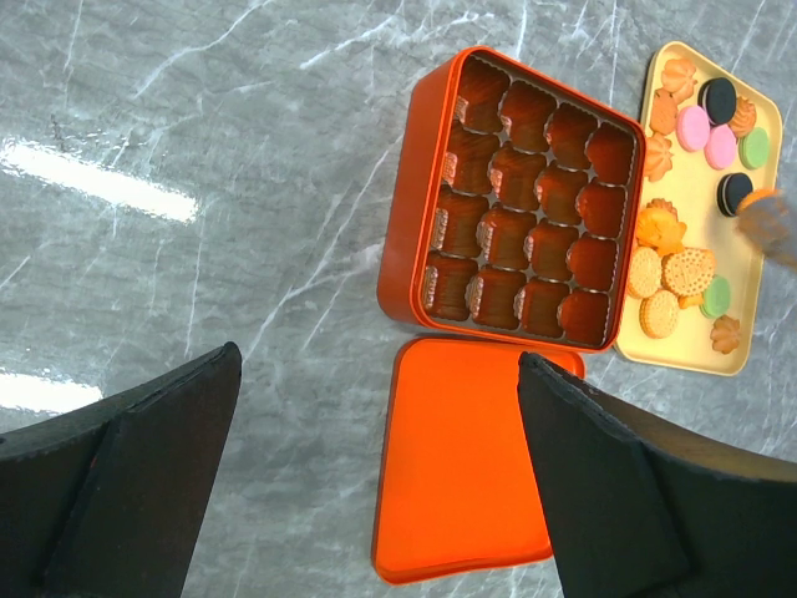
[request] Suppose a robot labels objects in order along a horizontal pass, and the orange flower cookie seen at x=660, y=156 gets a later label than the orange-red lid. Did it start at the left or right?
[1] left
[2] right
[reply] 1
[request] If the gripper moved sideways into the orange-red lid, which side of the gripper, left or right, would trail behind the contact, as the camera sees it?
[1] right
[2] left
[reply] 2
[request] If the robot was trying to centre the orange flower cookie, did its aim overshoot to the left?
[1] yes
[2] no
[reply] 1
